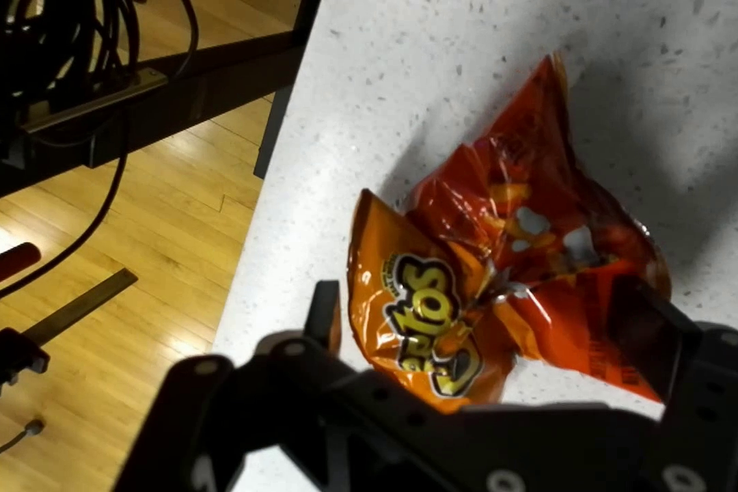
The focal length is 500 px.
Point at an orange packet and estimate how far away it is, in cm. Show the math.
Location: (499, 256)
Edges: (361, 352), (626, 213)
Span in pixels = √((626 - 361)² + (352 - 213)²) = 299 px
Real span ≈ 9.5 cm
Distance = focal length · real span / span in pixels = 500 · 9.5 / 299 = 15.9 cm
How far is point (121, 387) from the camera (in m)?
1.841
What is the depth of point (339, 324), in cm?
14.8
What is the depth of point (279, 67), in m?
0.844
